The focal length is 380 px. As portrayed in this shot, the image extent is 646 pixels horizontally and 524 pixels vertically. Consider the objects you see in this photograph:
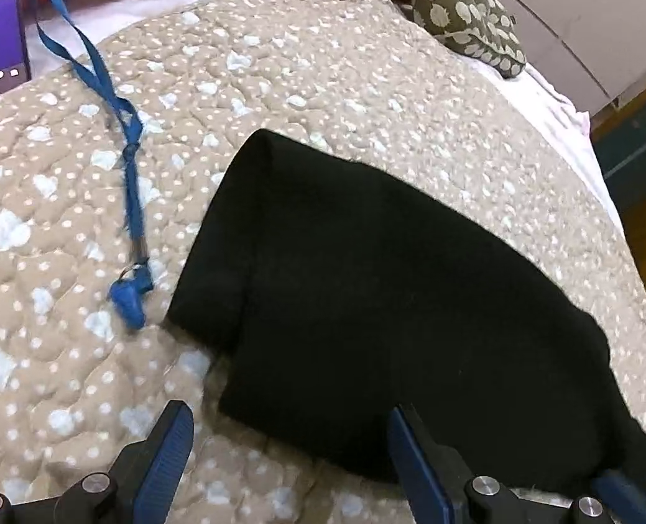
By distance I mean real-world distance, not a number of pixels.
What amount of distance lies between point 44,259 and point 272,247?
3.32 inches

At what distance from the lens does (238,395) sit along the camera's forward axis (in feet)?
0.385

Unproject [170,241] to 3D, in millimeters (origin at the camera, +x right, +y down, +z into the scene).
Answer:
(-62, -10, 149)

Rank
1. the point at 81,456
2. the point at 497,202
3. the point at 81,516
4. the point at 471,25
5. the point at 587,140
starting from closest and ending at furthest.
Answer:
the point at 81,516, the point at 81,456, the point at 497,202, the point at 471,25, the point at 587,140

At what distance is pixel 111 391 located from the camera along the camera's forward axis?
10.6 cm

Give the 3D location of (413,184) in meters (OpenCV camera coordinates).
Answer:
(0.063, -0.055, 0.259)

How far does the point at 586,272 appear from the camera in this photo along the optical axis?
1.321 ft

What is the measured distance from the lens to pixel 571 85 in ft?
5.334

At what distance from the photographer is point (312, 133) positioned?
23.2 centimetres

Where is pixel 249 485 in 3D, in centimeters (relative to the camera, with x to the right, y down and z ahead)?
(-2.5, 7.8, 11.6)

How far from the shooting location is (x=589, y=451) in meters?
0.190

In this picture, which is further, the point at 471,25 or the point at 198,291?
the point at 471,25

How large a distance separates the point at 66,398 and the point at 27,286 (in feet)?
0.136

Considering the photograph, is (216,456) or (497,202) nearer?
(216,456)

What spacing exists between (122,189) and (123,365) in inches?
3.03

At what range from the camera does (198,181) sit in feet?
0.569

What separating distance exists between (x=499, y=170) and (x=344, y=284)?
0.313 metres

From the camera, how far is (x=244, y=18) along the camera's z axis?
0.261m

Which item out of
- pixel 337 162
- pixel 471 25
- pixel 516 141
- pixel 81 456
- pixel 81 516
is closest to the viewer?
pixel 81 516

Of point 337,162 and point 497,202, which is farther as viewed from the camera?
point 497,202

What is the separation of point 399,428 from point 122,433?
8.8 cm

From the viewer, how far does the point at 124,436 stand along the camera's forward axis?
101mm

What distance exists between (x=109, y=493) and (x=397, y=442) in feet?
0.265
